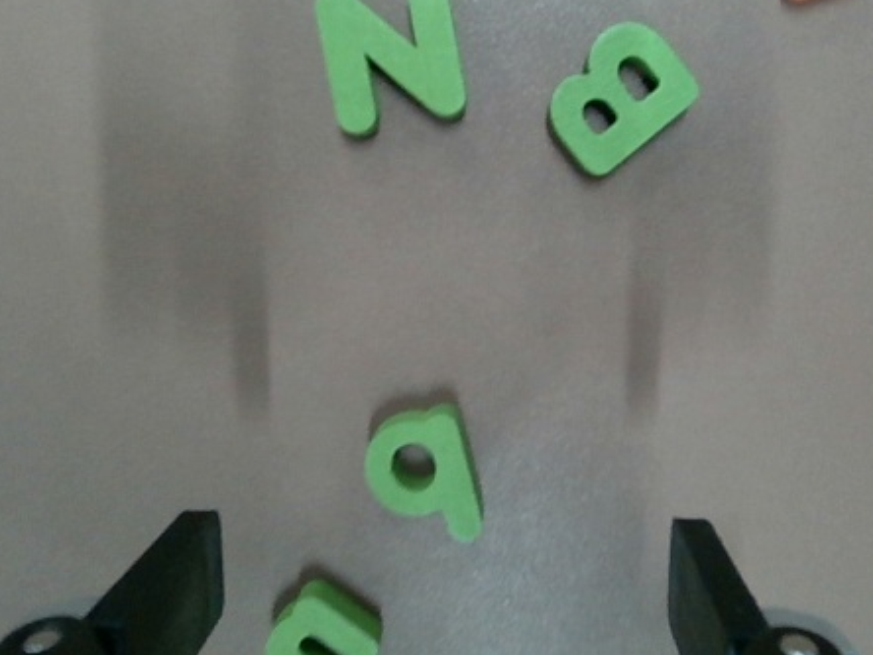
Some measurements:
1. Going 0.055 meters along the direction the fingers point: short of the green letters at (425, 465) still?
no
